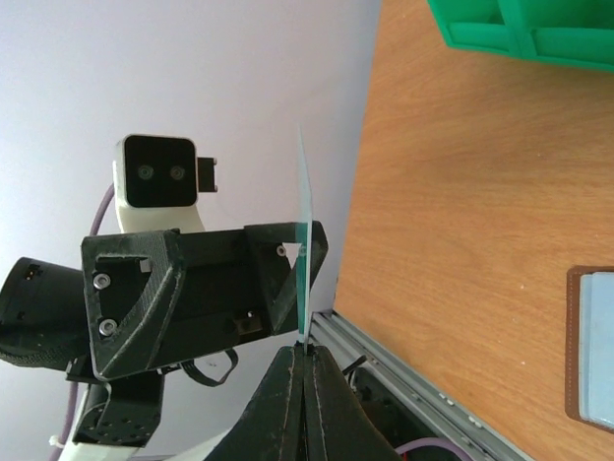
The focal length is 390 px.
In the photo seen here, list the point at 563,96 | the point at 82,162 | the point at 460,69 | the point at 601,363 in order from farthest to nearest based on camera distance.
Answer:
1. the point at 82,162
2. the point at 460,69
3. the point at 563,96
4. the point at 601,363

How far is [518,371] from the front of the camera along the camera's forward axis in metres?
0.316

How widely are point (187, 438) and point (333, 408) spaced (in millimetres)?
760

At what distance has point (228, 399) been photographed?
71.5cm

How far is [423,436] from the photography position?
0.399 meters

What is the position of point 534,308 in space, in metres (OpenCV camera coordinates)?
(0.182, 0.063, 0.310)

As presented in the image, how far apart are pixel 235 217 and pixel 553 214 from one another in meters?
0.499

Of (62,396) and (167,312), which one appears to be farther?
(62,396)

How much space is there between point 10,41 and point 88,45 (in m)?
0.100

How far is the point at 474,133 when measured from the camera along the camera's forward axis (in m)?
0.400

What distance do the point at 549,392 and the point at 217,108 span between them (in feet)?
1.951

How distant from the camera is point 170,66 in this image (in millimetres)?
625

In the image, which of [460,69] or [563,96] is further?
[460,69]

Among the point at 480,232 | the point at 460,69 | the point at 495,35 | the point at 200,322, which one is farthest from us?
the point at 460,69

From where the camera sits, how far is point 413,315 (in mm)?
458

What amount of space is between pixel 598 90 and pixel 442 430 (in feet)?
1.077

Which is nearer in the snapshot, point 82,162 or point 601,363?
point 601,363

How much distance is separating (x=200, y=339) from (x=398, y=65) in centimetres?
51.4

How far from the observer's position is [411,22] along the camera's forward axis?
0.547 metres

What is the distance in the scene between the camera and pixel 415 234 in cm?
47.6

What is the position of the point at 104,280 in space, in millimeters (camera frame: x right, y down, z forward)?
(-94, 23, 177)

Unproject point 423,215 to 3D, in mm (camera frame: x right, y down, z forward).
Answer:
(140, -18, 466)

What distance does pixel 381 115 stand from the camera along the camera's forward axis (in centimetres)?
60.2
